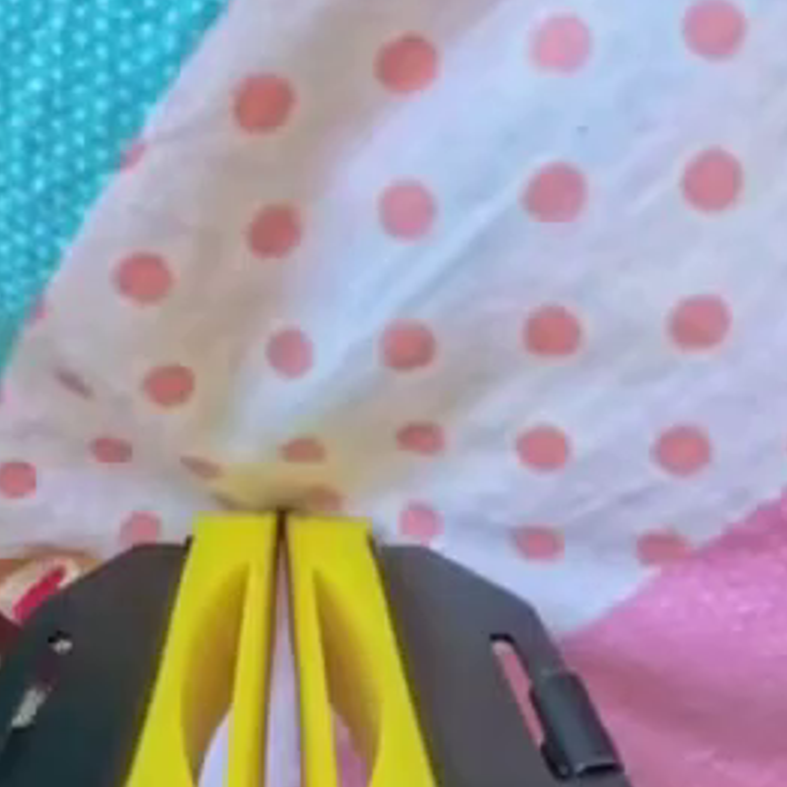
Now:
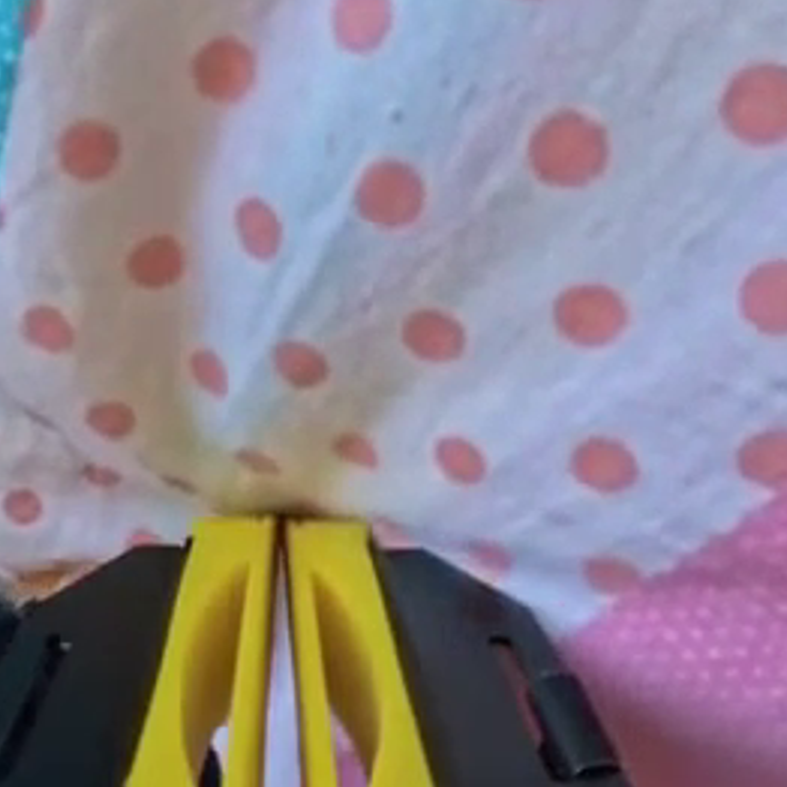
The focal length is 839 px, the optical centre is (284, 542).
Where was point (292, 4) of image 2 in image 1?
[494, 22]
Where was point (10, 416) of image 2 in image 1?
[34, 377]
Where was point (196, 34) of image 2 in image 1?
[395, 25]
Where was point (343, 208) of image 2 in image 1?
[507, 201]
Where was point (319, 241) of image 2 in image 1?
[473, 228]
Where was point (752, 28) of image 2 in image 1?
out of view
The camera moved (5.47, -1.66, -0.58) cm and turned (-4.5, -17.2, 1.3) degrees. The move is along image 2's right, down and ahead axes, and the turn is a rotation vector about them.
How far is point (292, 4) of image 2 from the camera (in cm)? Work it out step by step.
In image 1: (494, 22)
Lens distortion: too large to triangulate
Estimated depth ≈ 8.7 cm
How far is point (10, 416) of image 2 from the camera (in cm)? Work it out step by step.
In image 1: (34, 377)
Lens distortion: too large to triangulate
Estimated depth ≈ 15.3 cm
